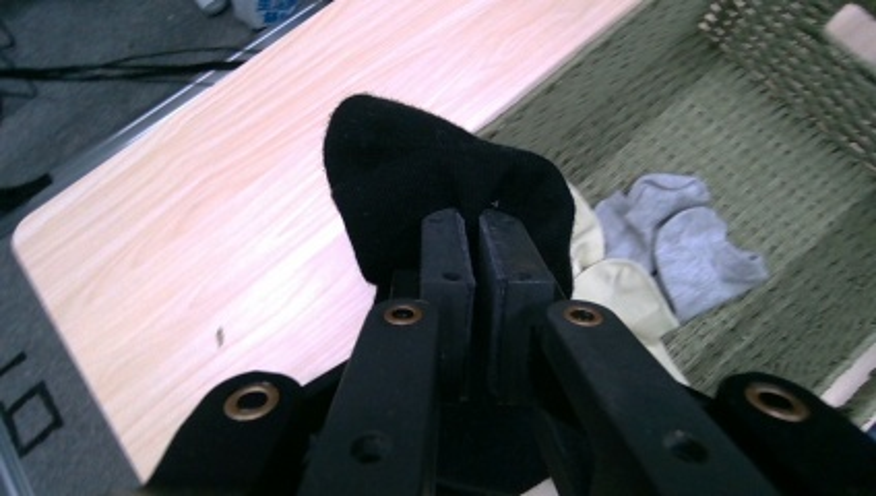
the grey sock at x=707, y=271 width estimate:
64 millimetres.
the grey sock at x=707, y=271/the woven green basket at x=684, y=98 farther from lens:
The woven green basket.
